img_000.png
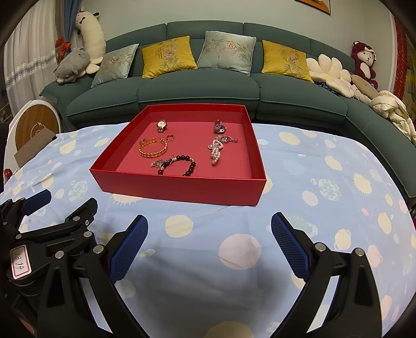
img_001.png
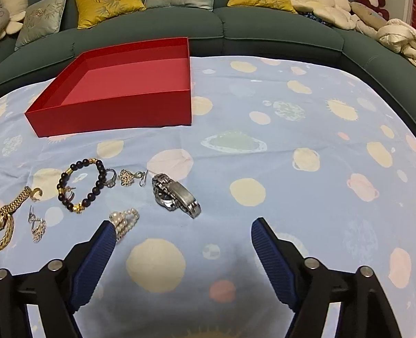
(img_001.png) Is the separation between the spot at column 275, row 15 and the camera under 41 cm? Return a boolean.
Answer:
false
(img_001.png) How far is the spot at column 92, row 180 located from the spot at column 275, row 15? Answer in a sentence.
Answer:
Taking depth into account, the spot at column 92, row 180 and the spot at column 275, row 15 are 112.6 cm apart.
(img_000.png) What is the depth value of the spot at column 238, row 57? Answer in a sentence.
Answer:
The spot at column 238, row 57 lies at roughly 95.2 cm from the camera.
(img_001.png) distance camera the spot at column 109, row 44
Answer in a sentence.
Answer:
The spot at column 109, row 44 is at a depth of 75.1 cm.
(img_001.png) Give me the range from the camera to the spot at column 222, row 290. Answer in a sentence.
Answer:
Judging by eye, the spot at column 222, row 290 is 14.0 cm from the camera.
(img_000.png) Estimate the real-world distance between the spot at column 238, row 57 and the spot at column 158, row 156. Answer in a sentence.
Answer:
A straight line from the spot at column 238, row 57 to the spot at column 158, row 156 would be 108.3 cm long.
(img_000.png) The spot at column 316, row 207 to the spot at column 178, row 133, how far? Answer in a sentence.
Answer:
The straight-line distance between the spot at column 316, row 207 and the spot at column 178, row 133 is 30.2 cm.
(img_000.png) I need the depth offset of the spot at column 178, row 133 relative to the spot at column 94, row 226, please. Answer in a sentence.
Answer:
The difference in camera distance, the spot at column 178, row 133 minus the spot at column 94, row 226, is 17.1 cm.
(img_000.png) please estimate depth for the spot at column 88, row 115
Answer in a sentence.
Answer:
Judging by eye, the spot at column 88, row 115 is 84.3 cm from the camera.
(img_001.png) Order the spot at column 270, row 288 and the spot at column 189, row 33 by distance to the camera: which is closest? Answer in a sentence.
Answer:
For the spot at column 270, row 288 versus the spot at column 189, row 33, closer to the camera is the spot at column 270, row 288.
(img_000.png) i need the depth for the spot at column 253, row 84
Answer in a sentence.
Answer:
From where the picture was taken, the spot at column 253, row 84 is about 79.8 cm away.
